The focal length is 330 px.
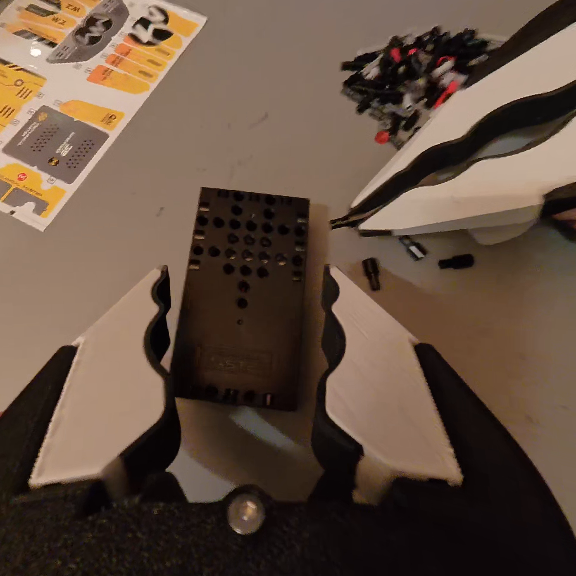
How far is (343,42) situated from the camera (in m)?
0.251

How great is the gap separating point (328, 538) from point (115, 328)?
2.93 inches

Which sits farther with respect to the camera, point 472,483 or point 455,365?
point 455,365

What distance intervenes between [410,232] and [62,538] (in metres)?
0.154

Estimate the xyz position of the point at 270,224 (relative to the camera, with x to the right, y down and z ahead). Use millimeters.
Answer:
(-10, -31, 165)

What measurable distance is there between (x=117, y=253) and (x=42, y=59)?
0.156m

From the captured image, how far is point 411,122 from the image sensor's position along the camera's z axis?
22.9cm

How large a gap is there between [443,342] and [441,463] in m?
0.130

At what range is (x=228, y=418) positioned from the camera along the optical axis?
155 millimetres

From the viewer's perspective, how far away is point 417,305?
19.0 centimetres

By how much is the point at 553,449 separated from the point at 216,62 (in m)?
0.297

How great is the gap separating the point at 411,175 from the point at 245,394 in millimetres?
121

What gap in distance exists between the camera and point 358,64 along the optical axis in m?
0.240

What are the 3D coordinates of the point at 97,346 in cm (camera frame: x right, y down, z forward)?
(-5.1, 1.6, 8.3)

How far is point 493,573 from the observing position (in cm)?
5.1

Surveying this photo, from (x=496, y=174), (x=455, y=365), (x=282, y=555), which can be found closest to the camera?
(x=282, y=555)

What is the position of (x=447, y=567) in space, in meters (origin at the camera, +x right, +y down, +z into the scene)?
(0.022, 0.039, 0.048)

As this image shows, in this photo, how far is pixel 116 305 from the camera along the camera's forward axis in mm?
100

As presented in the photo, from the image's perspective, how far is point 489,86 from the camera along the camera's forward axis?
15.0 centimetres

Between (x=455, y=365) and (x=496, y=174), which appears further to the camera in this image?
(x=455, y=365)

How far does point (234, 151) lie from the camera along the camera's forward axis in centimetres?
20.8

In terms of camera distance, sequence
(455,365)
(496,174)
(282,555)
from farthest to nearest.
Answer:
(455,365) → (496,174) → (282,555)
